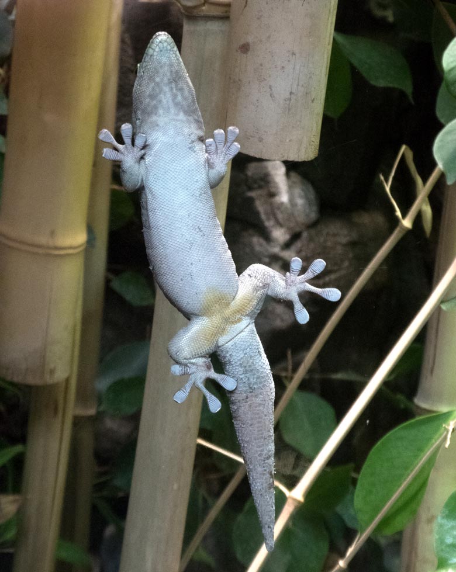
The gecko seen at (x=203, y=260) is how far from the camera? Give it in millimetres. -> I'd say 415 mm.
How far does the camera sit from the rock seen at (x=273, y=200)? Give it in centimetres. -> Roughly 60.1 cm from the viewpoint.
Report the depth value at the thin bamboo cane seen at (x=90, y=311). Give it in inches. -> Its depth is about 23.6 in.
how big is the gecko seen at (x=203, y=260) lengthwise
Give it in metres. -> Estimated 0.220 m.
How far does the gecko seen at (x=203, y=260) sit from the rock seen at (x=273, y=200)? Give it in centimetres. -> Roughly 19.4 cm.
